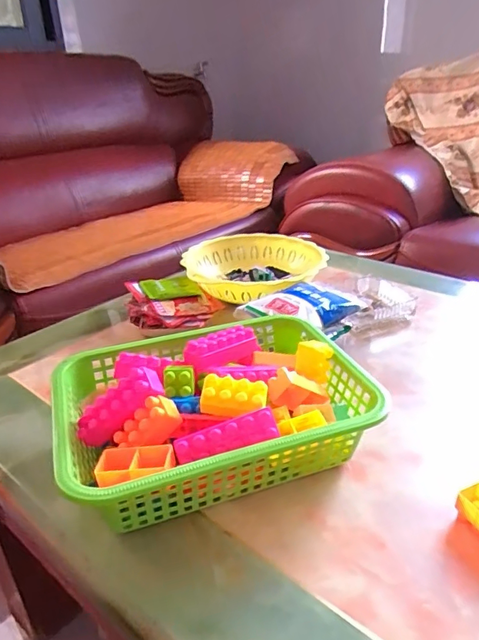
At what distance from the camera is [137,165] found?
1.877 metres

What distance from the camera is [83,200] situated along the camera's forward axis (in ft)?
5.470

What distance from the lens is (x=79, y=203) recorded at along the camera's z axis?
5.446 ft

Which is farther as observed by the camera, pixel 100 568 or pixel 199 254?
pixel 199 254

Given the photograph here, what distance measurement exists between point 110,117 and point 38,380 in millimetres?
1406

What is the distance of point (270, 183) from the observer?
166.2 cm

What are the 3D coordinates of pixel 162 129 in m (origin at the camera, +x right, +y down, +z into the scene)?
(-0.372, -0.913, 2.264)

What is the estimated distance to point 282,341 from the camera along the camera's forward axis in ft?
1.972

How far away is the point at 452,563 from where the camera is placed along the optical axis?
376 mm

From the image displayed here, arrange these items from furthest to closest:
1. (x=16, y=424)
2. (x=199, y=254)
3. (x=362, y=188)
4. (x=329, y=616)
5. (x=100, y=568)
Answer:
(x=362, y=188) > (x=199, y=254) > (x=16, y=424) > (x=100, y=568) > (x=329, y=616)

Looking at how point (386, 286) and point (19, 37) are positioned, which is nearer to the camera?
point (386, 286)

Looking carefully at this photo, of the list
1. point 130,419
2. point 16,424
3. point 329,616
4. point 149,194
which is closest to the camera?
point 329,616

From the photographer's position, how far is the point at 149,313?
2.275ft

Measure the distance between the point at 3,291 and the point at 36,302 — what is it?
7.8 centimetres

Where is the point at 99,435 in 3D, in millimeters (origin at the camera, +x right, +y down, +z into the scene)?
(-132, 109, 444)

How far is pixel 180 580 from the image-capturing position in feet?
1.221

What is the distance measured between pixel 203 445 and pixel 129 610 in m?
0.132

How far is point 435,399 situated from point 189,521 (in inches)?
13.25

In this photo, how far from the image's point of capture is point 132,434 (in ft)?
1.384

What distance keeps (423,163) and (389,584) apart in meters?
1.562

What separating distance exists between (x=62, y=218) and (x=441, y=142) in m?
1.350

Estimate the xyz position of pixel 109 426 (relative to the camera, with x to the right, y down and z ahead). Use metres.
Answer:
(-0.121, 0.099, 0.438)

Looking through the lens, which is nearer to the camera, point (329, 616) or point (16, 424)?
point (329, 616)
